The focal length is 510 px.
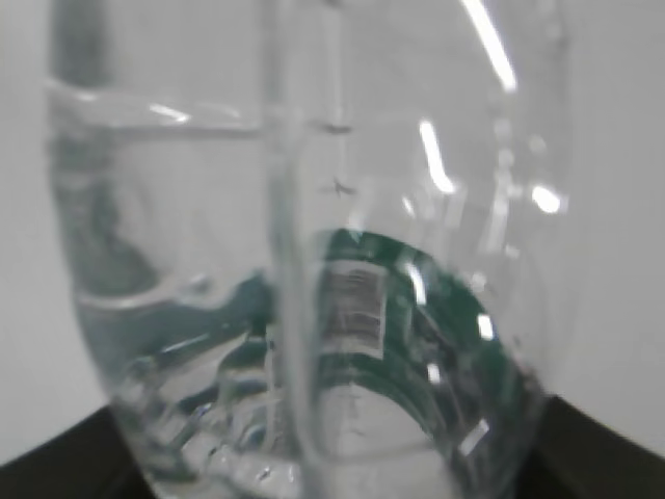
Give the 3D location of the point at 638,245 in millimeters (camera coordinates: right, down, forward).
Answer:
(159, 8, 270)

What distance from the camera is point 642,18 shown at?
26.1 centimetres

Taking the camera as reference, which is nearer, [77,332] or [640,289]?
[640,289]

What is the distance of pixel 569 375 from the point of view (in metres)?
0.288

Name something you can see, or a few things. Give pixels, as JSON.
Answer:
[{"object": "dark green label", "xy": [416, 311]}]

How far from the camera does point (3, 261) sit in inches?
10.52

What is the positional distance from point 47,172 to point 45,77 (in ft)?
0.184

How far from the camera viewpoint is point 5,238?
0.269 meters

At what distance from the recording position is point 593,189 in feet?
0.937

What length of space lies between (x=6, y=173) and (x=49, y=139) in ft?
0.141

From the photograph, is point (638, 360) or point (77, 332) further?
point (77, 332)

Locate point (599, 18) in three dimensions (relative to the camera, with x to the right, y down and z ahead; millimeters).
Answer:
(142, -115, 277)

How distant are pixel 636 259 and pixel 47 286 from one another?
33.0 centimetres

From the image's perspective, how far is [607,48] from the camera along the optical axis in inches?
10.90

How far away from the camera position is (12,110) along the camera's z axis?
27.7 centimetres

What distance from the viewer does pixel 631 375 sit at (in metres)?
0.270
